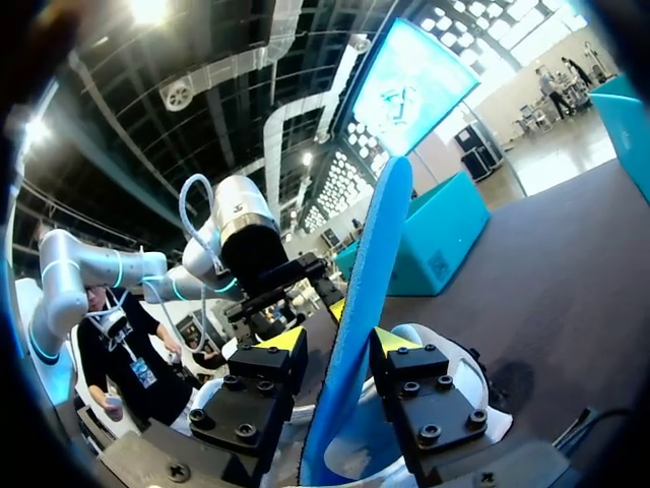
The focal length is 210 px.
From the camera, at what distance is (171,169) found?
3.874 metres

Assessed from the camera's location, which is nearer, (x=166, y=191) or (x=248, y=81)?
(x=248, y=81)

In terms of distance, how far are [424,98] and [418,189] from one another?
4.755 metres

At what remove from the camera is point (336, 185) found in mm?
6991

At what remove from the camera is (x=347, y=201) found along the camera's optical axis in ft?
22.997

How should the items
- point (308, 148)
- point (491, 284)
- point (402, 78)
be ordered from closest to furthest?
point (491, 284) → point (402, 78) → point (308, 148)

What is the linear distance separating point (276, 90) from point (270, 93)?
0.155 metres

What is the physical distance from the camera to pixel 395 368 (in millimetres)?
68

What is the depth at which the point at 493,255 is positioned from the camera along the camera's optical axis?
1.021 feet

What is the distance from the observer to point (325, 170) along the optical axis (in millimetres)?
6981

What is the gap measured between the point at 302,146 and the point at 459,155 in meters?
4.759

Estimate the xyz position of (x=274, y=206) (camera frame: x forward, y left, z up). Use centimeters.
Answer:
(726.0, 228.3, 153.6)

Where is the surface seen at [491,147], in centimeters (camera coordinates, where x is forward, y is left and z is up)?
(380.9, -371.2, 249.8)

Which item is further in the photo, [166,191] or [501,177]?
[166,191]

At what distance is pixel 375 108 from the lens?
1.408 m

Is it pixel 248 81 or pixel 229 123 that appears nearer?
pixel 248 81

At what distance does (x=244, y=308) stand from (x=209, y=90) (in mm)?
4972

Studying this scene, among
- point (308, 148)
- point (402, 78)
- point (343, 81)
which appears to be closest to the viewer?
point (402, 78)

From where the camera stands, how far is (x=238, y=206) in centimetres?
29.7

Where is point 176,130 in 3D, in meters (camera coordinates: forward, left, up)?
(3.156, 3.624, 2.659)

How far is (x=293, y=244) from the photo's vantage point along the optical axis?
7.338 m

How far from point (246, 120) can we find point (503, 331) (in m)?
5.753

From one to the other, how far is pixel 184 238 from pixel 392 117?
650.3cm
